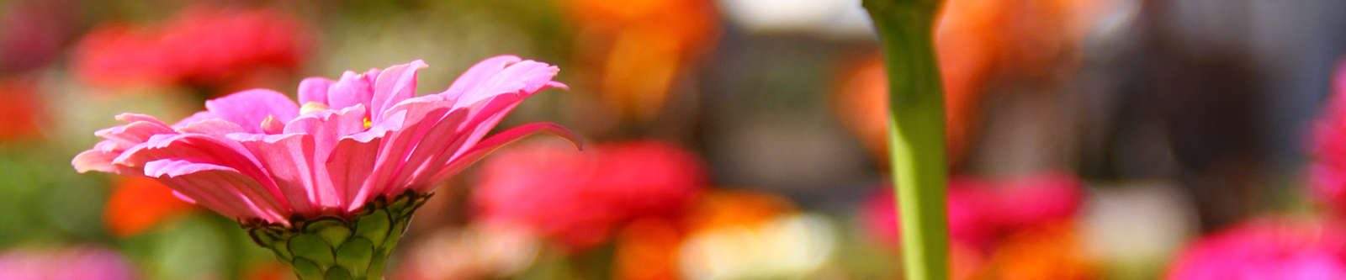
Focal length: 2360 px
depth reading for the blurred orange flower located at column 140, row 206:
880mm.
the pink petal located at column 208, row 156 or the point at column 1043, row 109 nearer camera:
The pink petal located at column 208, row 156.
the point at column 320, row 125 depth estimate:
358mm.
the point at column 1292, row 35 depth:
1066mm.
